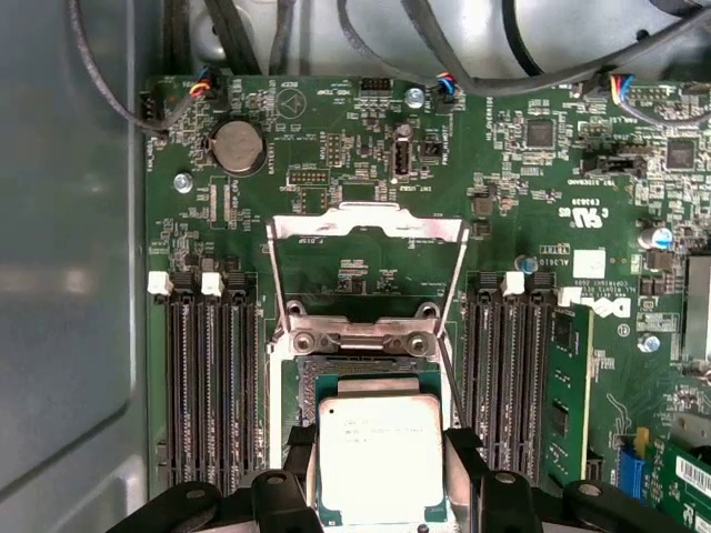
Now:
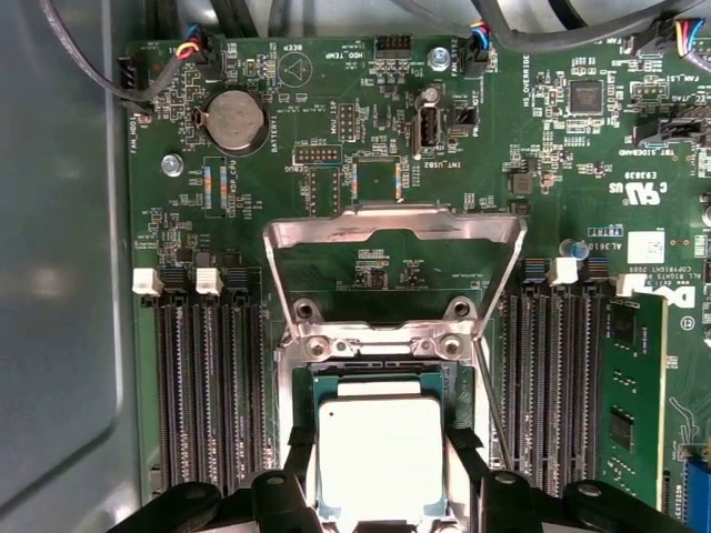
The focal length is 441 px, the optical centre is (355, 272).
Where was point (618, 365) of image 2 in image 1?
[558, 364]
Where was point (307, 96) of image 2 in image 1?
[300, 126]
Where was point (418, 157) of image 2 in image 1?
[394, 181]
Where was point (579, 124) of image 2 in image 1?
[534, 157]
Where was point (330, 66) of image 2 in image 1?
[321, 101]
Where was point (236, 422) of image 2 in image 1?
[232, 405]
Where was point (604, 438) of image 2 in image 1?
[547, 426]
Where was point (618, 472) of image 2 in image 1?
[556, 455]
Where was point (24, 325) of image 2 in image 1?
[62, 317]
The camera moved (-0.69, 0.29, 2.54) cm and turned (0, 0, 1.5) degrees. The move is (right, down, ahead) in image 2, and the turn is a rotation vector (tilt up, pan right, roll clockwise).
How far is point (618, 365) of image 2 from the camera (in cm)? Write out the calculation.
Same point in image 1: (558, 364)
Lens distortion: small
With the camera's turn undone = (558, 364) rotated by (0, 0, -1.5) degrees = (560, 359)
Shift in x = 560 - 618 = -58 px
Pixels from centre = 560 - 355 = 205 px
Depth = (focal length * move right - pixels from centre * move ahead) / shift = (441 * (-0.69) - 205 * 2.54) / (-58) = (-304.29 - 520.7) / (-58) = -824.99 / (-58) = 14.2 cm
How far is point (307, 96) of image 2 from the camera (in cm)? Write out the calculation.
Same point in image 1: (300, 126)
Lens distortion: small
With the camera's turn undone = (300, 126) rotated by (0, 0, -1.5) degrees = (296, 127)
Shift in y = 127 - 96 = 31 px
Pixels from centre = 127 - 272 = -145 px
Depth = (focal length * move down - pixels from centre * move ahead) / shift = (441 * 0.29 - (-145) * 2.54) / 31 = (127.89 - (-368.3)) / 31 = 496.19 / 31 = 16.0 cm
